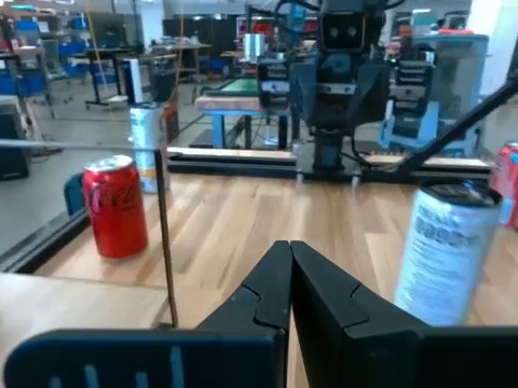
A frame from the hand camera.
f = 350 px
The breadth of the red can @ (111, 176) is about 6 cm.
